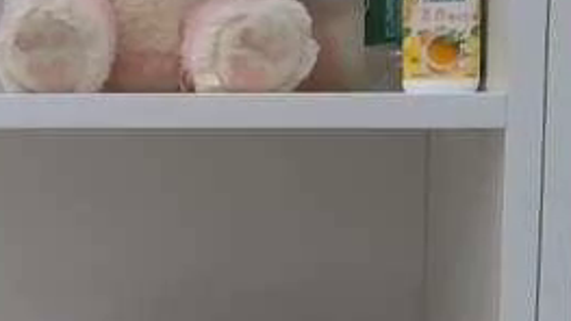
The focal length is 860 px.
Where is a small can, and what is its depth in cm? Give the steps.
Position in the image: (441, 44)
Edge pixels: (402, 20), (483, 20)
Apparent size = 483 - 402 = 81 px
Real size ~ 4.3 cm
Distance = focal length * real size / apparent size = 860 * 4.3 / 81 = 45.7 cm
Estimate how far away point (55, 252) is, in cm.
71.4
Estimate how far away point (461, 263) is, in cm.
53.8
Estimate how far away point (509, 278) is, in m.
0.44
